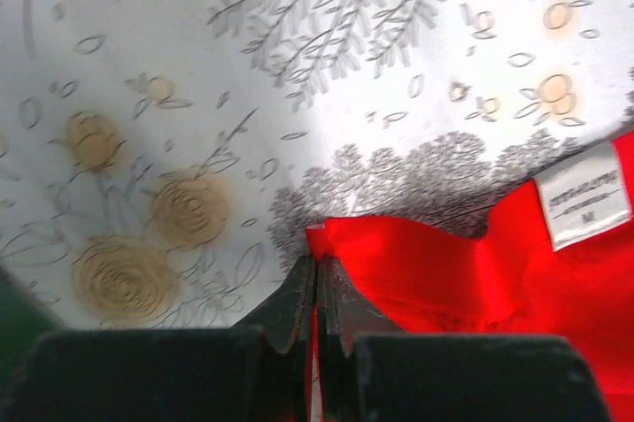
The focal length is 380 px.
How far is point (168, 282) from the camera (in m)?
0.150
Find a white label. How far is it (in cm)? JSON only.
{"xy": [580, 186], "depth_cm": 14.8}
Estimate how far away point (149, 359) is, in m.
0.031
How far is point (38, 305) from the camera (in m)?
0.148
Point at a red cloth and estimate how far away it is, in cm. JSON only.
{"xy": [606, 292], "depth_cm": 16.5}
